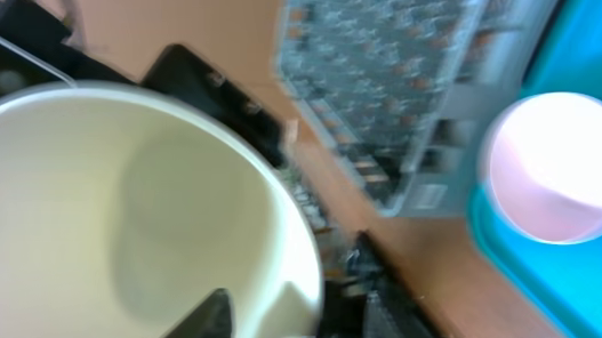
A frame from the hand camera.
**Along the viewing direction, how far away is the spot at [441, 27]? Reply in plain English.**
Close to 449 millimeters.

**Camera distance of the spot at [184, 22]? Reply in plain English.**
852 millimeters or so.

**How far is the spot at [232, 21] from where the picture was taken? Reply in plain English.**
The depth is 882 millimeters.

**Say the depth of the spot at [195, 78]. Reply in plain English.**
The camera is 178 millimeters from the spot at [195, 78].

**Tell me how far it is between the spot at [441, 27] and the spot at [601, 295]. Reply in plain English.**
Straight line: 321 millimeters.

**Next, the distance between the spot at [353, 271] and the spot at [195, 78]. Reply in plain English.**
Around 517 millimeters, point to point.

